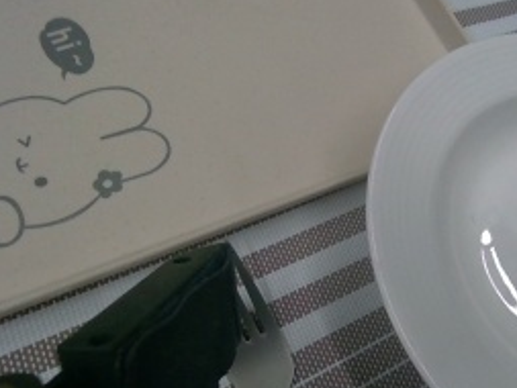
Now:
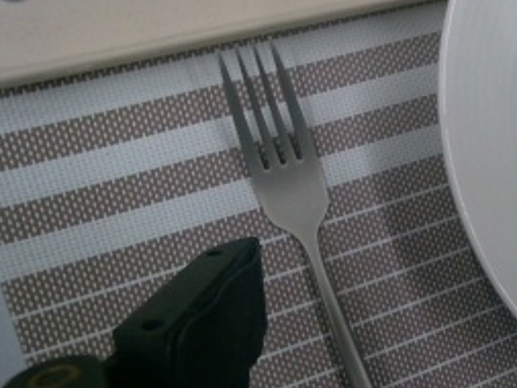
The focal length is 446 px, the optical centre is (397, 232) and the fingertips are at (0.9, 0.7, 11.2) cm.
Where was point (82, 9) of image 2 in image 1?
[63, 241]
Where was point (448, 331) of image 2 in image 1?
out of view
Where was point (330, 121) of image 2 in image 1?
[286, 294]
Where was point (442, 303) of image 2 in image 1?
out of view
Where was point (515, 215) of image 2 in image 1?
[460, 345]
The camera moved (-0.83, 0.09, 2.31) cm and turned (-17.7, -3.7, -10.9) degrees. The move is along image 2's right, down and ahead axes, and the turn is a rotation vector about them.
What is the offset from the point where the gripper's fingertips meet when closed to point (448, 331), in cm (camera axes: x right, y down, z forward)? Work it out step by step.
Match in image 1: out of view, so can't triangulate
Estimated depth ~ 16.6 cm
Right of the camera = (x - centre x) * depth / focal length = (448 - 397) * 16.6 / 446 = 1.9 cm
Down from the camera = (y - centre y) * depth / focal length = (331 - 232) * 16.6 / 446 = 3.7 cm
Offset = (right, down, depth) - fingertips = (1.9, 3.7, 16.6) - (0.9, 0.7, 11.2) = (1.0, 3.0, 5.4) cm
If I closed now, would that point be between the fingertips? no
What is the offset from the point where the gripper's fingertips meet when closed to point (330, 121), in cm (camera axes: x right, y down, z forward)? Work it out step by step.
Match in image 1: (286, 294)
Lens distortion: small, but the shift is too small to rely on once the turn is undone
Estimated depth ~ 16.1 cm
Right of the camera = (x - centre x) * depth / focal length = (330 - 397) * 16.1 / 446 = -2.4 cm
Down from the camera = (y - centre y) * depth / focal length = (121 - 232) * 16.1 / 446 = -4.0 cm
Offset = (right, down, depth) - fingertips = (-2.4, -4.0, 16.1) - (0.9, 0.7, 11.2) = (-3.3, -4.7, 4.9) cm
If I closed now, would that point be between the fingertips? no
